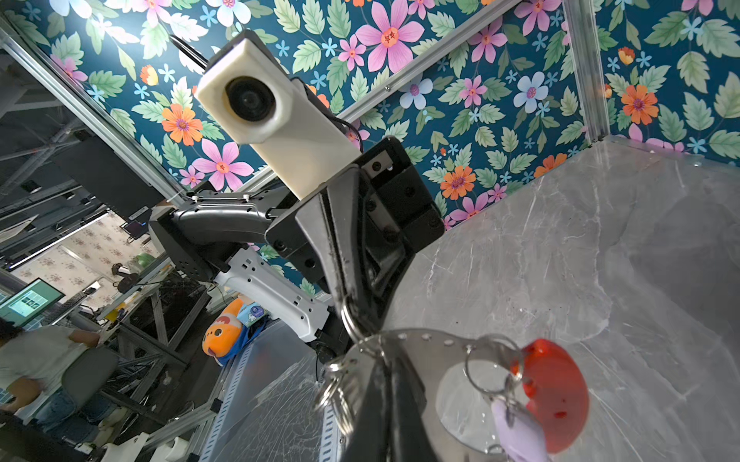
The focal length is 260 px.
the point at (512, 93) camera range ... 65.6cm
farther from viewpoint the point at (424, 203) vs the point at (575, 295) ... the point at (575, 295)
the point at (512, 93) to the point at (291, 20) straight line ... 53.9cm
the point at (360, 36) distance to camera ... 57.5cm
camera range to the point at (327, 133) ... 15.6cm
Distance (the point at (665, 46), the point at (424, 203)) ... 62.3cm
